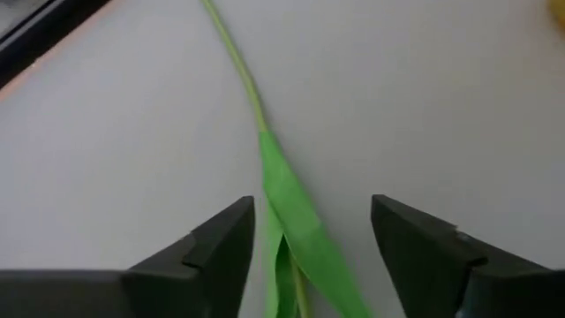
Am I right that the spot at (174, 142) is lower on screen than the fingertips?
no
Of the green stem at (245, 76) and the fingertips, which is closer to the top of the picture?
the green stem at (245, 76)
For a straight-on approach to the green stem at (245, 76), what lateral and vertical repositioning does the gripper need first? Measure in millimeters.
34 mm left; 45 mm up
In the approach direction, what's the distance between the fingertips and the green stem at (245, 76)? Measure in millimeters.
83 mm
